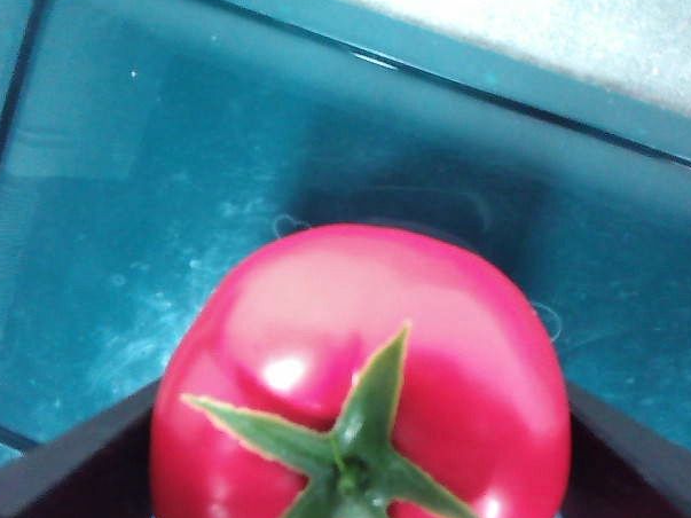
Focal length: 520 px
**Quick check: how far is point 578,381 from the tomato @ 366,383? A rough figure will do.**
78 millimeters

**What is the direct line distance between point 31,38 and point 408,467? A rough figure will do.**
153 millimeters

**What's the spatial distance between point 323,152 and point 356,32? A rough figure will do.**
32 millimeters

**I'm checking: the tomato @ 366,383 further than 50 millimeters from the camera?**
Yes

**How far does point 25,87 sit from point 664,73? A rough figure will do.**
172 millimeters

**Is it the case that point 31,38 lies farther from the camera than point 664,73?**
Yes

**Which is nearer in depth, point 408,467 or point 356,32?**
Point 408,467

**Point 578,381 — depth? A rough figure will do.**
135 millimeters

